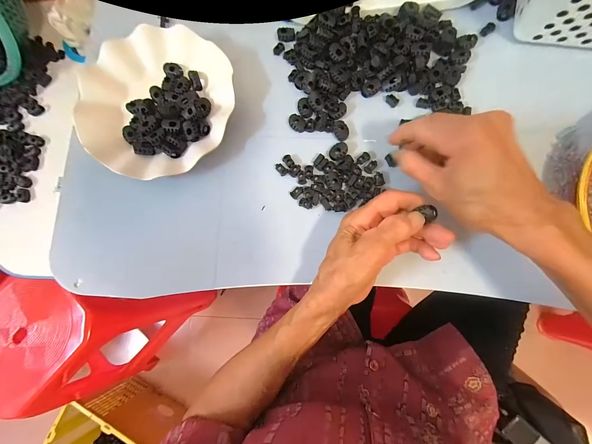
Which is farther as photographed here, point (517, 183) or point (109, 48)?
point (109, 48)

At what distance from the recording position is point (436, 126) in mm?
197

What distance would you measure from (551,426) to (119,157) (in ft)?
3.09

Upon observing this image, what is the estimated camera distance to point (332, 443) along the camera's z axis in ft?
0.69

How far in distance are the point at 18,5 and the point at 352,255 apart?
0.58 m

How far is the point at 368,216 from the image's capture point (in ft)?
0.76

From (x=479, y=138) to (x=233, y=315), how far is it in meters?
1.18

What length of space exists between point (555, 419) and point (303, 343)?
70.0 cm

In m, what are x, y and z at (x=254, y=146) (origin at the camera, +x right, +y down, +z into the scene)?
(-0.049, -0.090, 0.302)

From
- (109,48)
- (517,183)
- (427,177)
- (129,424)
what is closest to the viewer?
(517,183)

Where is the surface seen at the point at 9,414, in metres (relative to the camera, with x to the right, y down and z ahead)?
(-0.696, 0.468, 0.614)

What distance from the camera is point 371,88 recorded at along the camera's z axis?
290mm

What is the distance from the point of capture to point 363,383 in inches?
12.25

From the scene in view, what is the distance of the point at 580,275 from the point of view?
6.55 inches

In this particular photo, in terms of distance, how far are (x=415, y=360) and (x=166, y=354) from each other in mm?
989

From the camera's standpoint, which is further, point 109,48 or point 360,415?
point 109,48

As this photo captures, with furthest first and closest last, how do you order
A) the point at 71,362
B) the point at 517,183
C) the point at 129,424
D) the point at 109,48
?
1. the point at 129,424
2. the point at 71,362
3. the point at 109,48
4. the point at 517,183

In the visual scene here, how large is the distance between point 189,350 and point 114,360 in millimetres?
313

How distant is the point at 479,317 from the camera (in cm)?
61.1

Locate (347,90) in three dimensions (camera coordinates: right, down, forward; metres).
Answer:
(0.059, -0.153, 0.294)

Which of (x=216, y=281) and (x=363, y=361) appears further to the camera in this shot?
(x=363, y=361)

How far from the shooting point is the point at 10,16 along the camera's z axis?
1.138ft

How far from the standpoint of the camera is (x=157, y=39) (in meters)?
0.30
